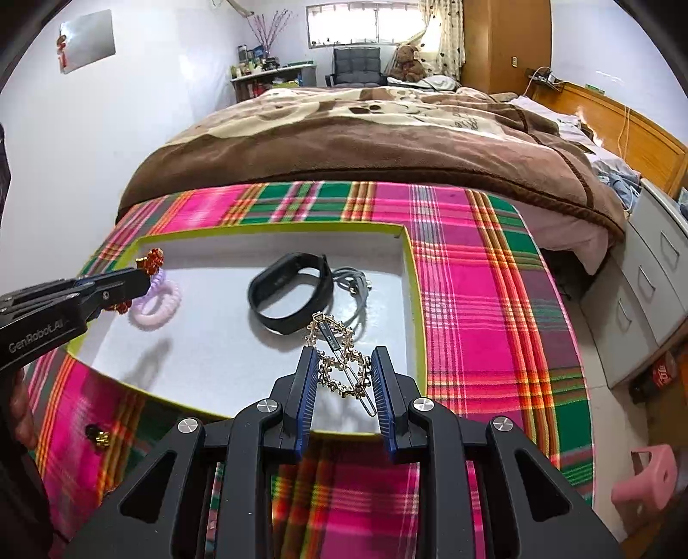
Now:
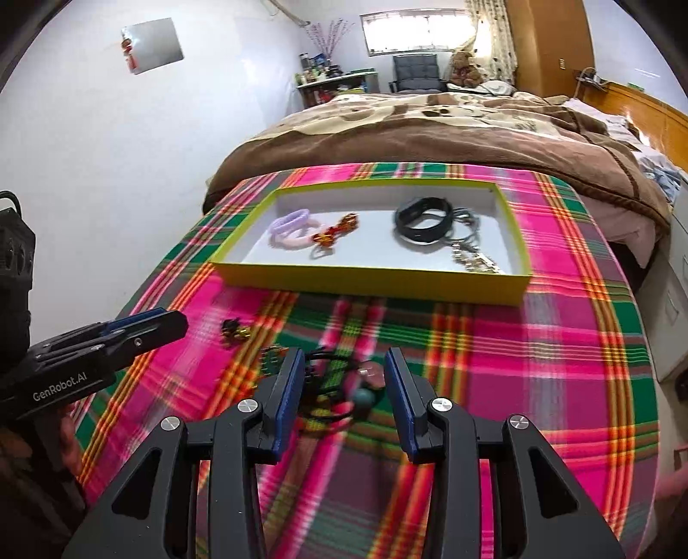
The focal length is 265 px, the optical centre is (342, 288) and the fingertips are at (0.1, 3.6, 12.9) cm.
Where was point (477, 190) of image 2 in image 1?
[377, 235]
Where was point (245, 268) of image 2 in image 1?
[92, 369]
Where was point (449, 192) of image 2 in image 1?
[337, 239]
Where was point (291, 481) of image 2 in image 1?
out of view
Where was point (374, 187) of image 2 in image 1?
[239, 235]
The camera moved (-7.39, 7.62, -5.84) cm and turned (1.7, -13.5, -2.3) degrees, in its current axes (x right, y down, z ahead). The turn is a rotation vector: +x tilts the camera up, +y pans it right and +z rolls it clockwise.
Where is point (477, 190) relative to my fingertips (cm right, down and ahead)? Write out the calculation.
Match in image 1: (377, 235)
Lens distortion: too large to triangulate
Depth by eye ≈ 25.2 cm
Right of the camera ≈ 15.0 cm
Down from the camera ≈ -10.9 cm
From the fingertips = (right, down, depth) − fingertips = (15.0, -10.9, 25.2) − (0.1, 3.6, 12.9) = (14.9, -14.5, 12.3) cm
Would closing now pinch that exact spot? no
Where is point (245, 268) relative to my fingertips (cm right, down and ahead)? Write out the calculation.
Match in image 1: (92, 369)
Lens distortion: too large to triangulate
Depth by eye ≈ 22.4 cm
Right of the camera ≈ -8.6 cm
Down from the camera ≈ -1.8 cm
From the fingertips = (right, down, depth) − fingertips = (-8.6, -1.8, 22.4) − (0.1, 3.6, 12.9) = (-8.7, -5.4, 9.5) cm
Would closing now pinch that exact spot? no
